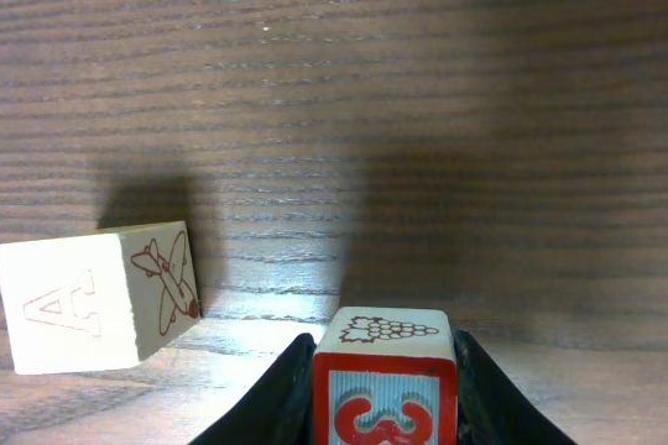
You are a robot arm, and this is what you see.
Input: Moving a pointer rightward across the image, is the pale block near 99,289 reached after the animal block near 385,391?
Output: no
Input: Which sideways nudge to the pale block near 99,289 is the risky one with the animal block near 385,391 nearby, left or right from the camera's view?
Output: right
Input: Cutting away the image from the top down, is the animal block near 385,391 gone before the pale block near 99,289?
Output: no
